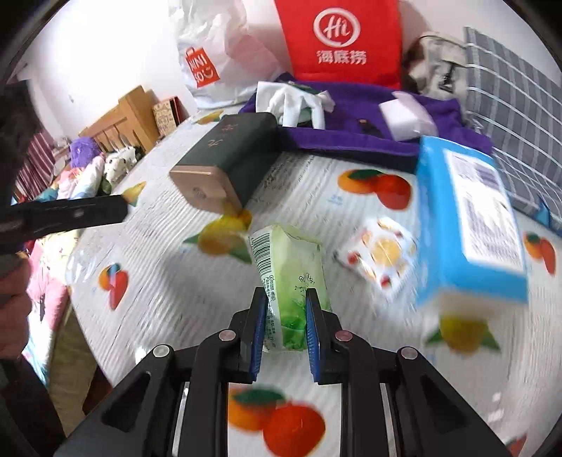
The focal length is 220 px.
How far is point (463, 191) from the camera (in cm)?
12.0
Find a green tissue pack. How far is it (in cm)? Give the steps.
Pixel: (287, 257)
Endpoints: (283, 225), (301, 350)
Apparent span = √((301 - 283)² + (350 - 225)²) = 126 px
Physical span ≈ 7.0 cm
Distance = focal length · physical span / apparent span = 220 · 7.0 / 126 = 12.2 cm
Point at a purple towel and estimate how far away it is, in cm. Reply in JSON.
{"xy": [358, 102], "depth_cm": 32.6}
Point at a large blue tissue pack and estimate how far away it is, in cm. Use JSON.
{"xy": [453, 199], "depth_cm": 11.9}
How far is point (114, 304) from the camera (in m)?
0.19
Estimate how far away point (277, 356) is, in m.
0.14
